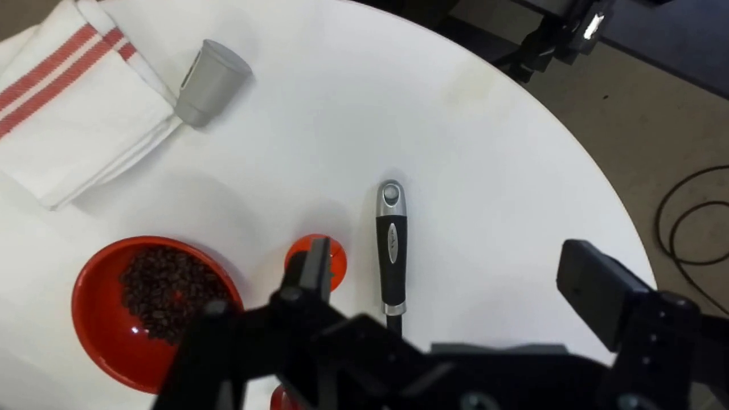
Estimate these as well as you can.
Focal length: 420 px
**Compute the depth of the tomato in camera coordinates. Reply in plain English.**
Roughly 0.386 m from the viewpoint.

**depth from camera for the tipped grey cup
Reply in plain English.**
The camera is 0.373 m from the tipped grey cup.

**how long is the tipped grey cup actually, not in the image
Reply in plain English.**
It comes to about 0.078 m.

